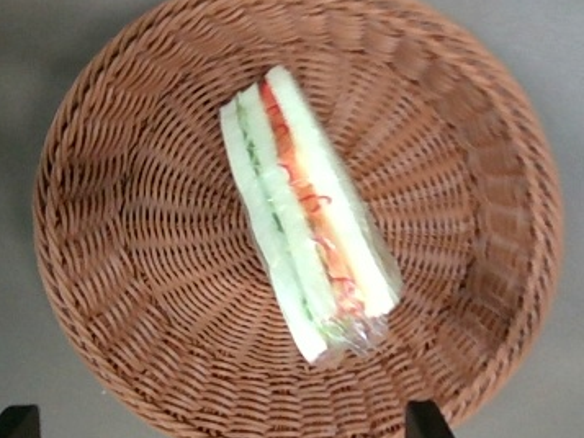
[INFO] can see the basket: yes
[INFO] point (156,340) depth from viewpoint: 16 inches
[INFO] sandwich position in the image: (306,219)
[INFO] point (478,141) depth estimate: 14 inches
